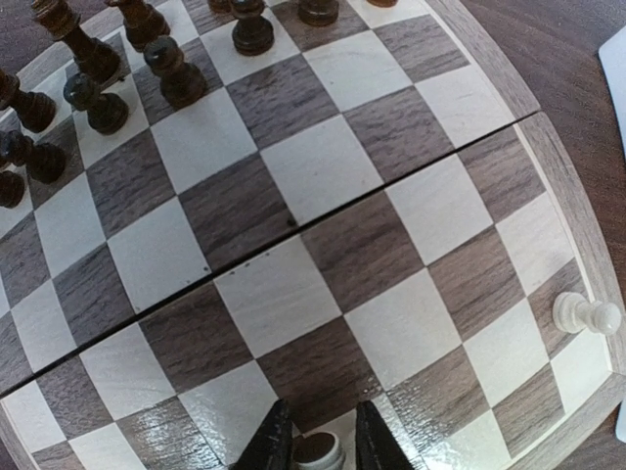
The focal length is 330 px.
How far into the scene is pixel (185,311), counting from the camera in cm?
=> 9.6 cm
Does pixel (520,69) or pixel (121,74) sit farther from the camera?
=> Pixel (520,69)
Give the depth of pixel (134,39) relative to the camera. Measure in cm.
=> 9.8 cm
depth from camera for pixel (350,175)
Measure in cm.
=> 10.4 cm
How far apart, point to point, are pixel (350,175) and pixel (185,311) in cm?
=> 6.8 cm
What's the camera's distance to pixel (443,164) in cm?
=> 10.6 cm
Based on this photo, what's the distance between pixel (443,164) and pixel (520,69) in cm?
=> 10.4 cm
